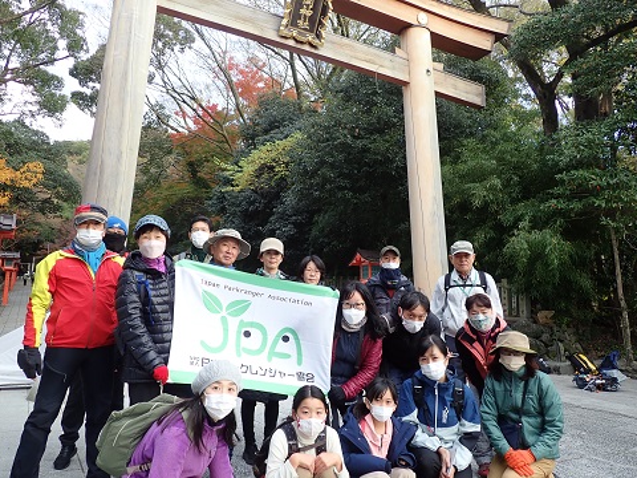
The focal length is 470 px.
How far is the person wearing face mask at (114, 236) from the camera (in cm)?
353.3
